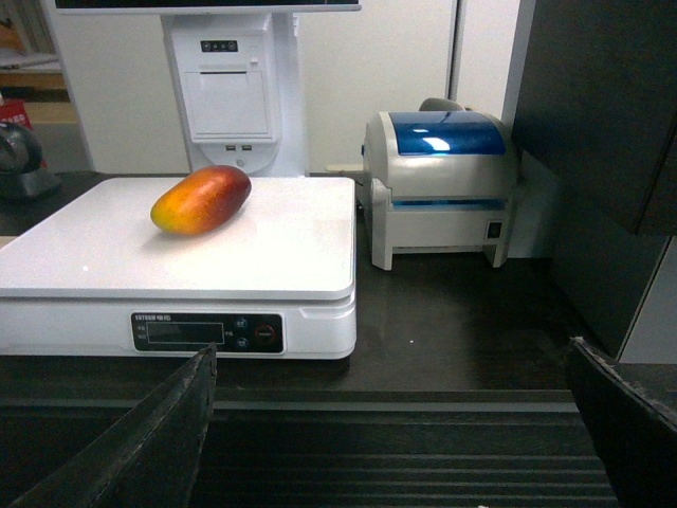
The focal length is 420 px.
Operator: Camera distance of the blue-topped label printer seen at [444, 185]?
Robot: Approximately 493mm
Operator: Which is the closer of the two, the spot at pixel [208, 109] or the spot at pixel [365, 473]?
Robot: The spot at pixel [365, 473]
Operator: How far away from the viewer does the spot at pixel [468, 357] sit?
Robot: Approximately 415mm
Operator: Check: the spot at pixel [379, 429] nearer than 170mm to camera? (Y/N)
Robot: N
